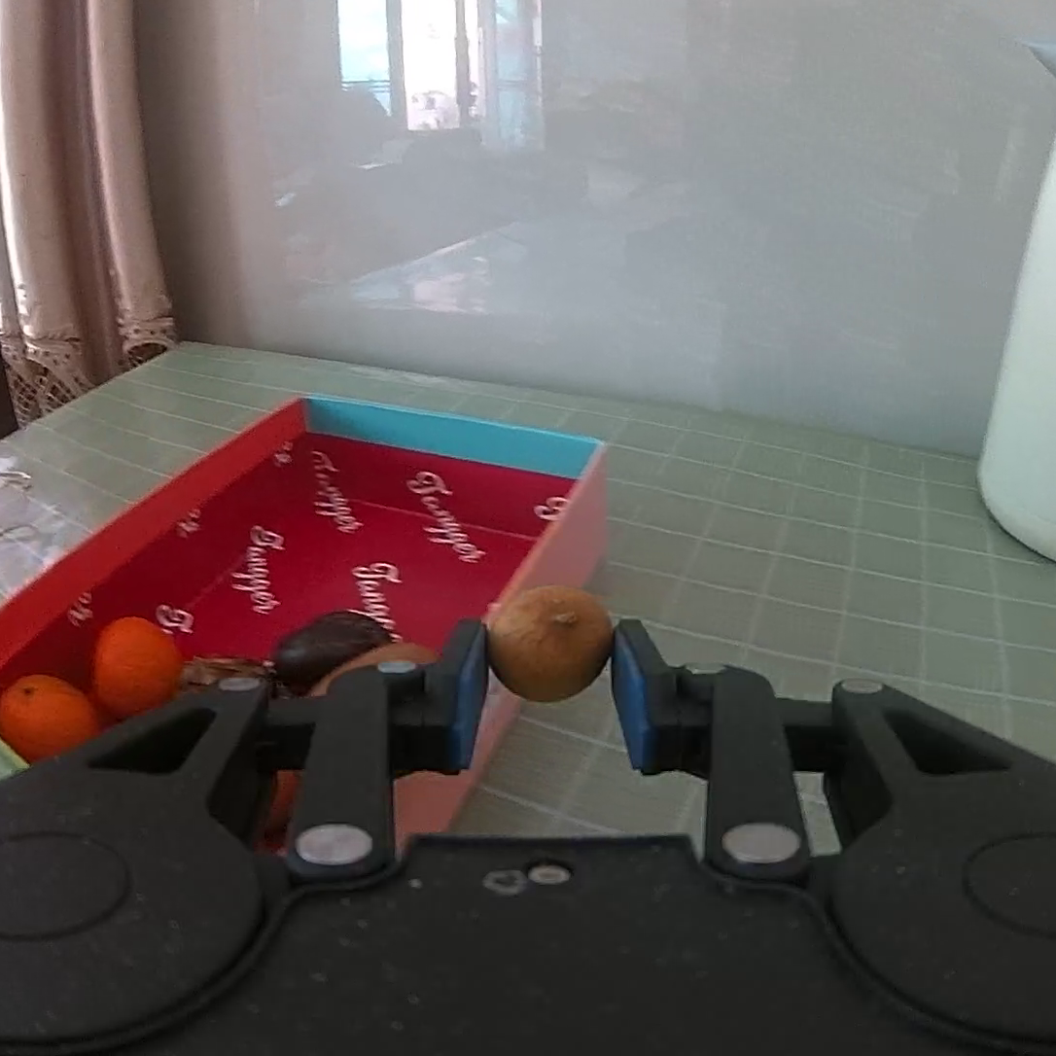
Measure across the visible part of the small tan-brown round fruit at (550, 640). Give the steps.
Real size ~ 2.0 cm
Edge pixels: (550, 586), (550, 701)
Size in the image = 701 - 586 = 115 px
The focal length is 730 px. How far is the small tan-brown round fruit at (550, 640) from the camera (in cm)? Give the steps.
Depth = focal length * real size / size in the image = 730 * 2.0 / 115 = 12.7 cm
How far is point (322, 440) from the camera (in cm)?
36.9
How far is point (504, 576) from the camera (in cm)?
32.2
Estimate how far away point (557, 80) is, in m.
0.444
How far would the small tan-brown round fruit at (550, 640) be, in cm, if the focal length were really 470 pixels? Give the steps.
Depth = focal length * real size / size in the image = 470 * 2.0 / 115 = 8.2 cm
